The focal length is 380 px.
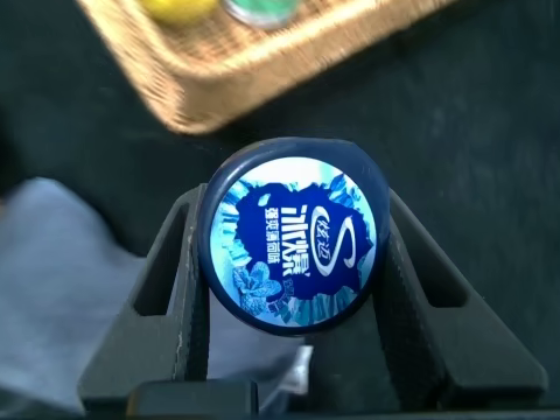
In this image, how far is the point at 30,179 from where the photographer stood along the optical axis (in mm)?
206

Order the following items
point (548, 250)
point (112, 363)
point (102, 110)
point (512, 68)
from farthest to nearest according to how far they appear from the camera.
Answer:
point (512, 68), point (548, 250), point (102, 110), point (112, 363)

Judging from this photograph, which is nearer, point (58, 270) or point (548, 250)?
point (58, 270)

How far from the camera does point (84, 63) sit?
23.3cm

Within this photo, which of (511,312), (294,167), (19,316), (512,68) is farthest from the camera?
(512,68)

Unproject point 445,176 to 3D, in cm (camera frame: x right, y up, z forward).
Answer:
(12.7, 2.6, 30.0)

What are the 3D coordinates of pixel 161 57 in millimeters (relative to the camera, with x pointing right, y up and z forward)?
(-57, 73, 176)

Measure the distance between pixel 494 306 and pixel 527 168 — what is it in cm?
12.5

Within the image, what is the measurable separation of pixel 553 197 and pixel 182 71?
319 millimetres

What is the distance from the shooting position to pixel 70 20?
23.7 cm

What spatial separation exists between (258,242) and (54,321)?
13.8cm

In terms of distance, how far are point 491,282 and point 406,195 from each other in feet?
0.30

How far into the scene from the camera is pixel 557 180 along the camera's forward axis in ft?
1.10

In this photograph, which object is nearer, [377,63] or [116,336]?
[116,336]

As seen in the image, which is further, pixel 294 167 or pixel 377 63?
pixel 377 63

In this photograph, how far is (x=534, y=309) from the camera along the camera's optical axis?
29.6 centimetres

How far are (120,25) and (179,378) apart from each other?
0.641 feet

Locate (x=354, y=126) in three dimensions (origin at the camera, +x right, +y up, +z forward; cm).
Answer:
(5.4, 6.2, 28.5)

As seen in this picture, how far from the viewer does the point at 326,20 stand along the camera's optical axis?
214 mm

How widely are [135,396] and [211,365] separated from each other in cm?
13.9

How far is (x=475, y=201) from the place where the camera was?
0.30 metres

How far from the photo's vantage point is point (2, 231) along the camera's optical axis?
172 mm

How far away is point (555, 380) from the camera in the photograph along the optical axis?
28.5 cm
